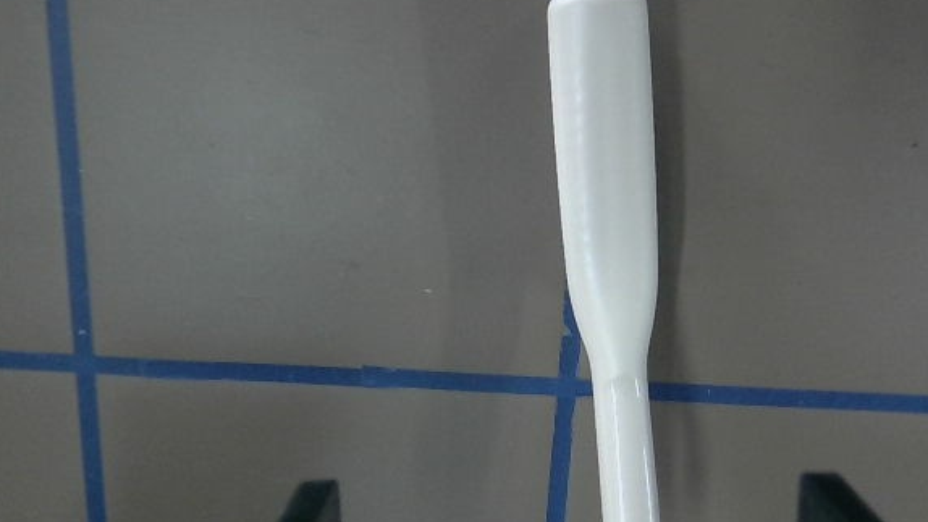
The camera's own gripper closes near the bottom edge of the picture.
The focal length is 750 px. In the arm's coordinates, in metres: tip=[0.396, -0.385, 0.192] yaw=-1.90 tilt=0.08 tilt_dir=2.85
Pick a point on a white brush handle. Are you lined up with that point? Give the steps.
White brush handle: at (597, 18)
Spot straight below the gripper: (534, 271)
Offset right in the image ≈ 0.023 m
Offset up in the image ≈ 0.111 m
Image right, in the arm's axes = (cos(yaw), sin(yaw)) = (cos(-1.90), sin(-1.90)) = (-0.323, -0.946)
Image up, in the arm's axes = (-sin(yaw), cos(yaw)) = (0.946, -0.323)
Move = offset right * image right + offset up * image up = 0.023 * (-0.323, -0.946) + 0.111 * (0.946, -0.323) = (0.098, -0.058) m
Target = tip + move = (0.396, -0.385) + (0.098, -0.058) = (0.494, -0.443) m
Distance to move = sqrt(0.098^2 + (-0.058)^2) = 0.114 m
Lined up (within 0.02 m)? 0.114 >= 0.02, so no
